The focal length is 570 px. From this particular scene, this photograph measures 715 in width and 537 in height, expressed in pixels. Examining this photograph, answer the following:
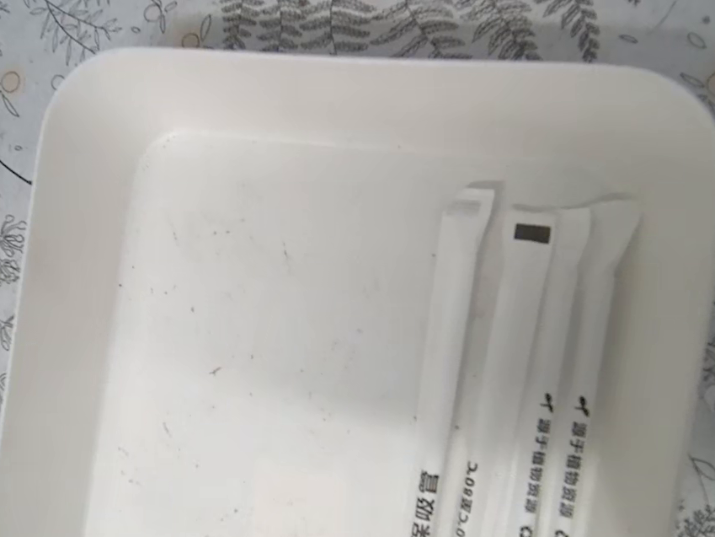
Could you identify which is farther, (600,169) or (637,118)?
(600,169)

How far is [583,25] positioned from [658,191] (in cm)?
5.8

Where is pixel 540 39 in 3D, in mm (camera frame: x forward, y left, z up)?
(194, -56, 65)

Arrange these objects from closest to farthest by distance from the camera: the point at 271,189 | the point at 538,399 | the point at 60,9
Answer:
the point at 538,399, the point at 271,189, the point at 60,9

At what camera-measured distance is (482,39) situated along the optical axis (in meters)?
0.197

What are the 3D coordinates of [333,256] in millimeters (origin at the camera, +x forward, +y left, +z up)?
(190, 9, 3)

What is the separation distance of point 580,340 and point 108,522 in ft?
0.556

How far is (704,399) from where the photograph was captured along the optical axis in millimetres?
174

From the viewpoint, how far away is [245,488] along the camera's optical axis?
0.603 feet

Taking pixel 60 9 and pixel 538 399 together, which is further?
pixel 60 9

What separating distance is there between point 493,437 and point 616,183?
3.06 inches

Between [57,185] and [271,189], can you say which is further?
[271,189]

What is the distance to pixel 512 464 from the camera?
17.0 centimetres

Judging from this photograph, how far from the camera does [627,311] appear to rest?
17.2 cm

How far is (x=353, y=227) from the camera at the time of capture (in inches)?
7.50

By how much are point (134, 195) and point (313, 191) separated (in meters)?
0.068

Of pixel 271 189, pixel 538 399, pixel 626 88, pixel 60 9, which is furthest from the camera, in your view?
pixel 60 9

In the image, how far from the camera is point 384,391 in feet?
0.595

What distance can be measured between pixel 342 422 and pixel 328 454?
0.43 inches

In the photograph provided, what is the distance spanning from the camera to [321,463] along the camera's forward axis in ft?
0.594

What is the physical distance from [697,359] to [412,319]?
3.00 inches

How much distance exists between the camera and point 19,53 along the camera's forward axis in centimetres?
22.4

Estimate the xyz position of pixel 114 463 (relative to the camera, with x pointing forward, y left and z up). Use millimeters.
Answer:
(193, 89, -66)
